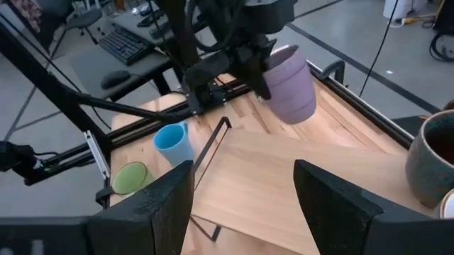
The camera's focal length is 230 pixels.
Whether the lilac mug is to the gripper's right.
Yes.
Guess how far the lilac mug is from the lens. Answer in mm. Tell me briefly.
Estimated at 328 millimetres.
